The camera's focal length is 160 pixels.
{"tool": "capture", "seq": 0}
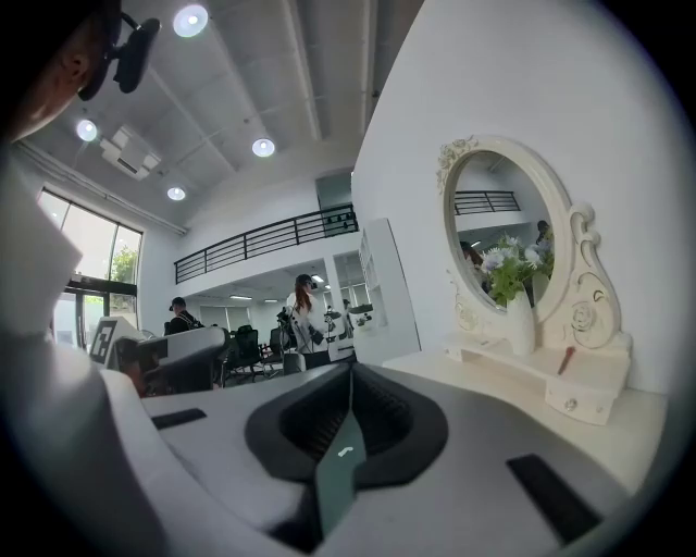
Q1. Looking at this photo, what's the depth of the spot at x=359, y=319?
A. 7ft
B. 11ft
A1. A

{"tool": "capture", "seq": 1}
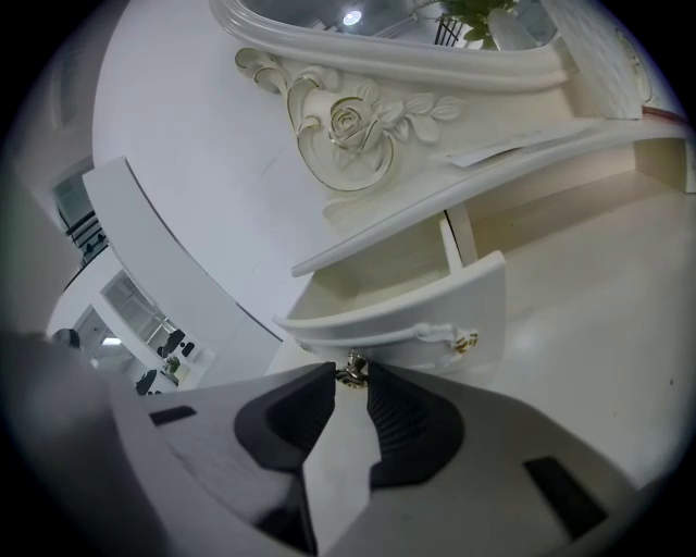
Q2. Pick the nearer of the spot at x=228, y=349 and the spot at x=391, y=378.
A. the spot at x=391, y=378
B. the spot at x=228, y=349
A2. A

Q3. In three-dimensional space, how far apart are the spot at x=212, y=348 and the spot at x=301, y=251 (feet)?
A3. 2ft

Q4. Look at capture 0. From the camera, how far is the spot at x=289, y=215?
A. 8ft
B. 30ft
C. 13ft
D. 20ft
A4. C

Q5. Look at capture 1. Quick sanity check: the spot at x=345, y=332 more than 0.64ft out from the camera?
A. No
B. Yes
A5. A

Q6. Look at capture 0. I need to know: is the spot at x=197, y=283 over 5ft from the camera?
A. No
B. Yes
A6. B

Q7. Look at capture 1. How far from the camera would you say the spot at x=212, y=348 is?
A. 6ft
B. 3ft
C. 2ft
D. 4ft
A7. C

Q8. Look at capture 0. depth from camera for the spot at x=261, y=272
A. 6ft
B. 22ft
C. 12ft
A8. C

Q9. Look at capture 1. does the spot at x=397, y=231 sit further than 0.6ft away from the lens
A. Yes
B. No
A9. B

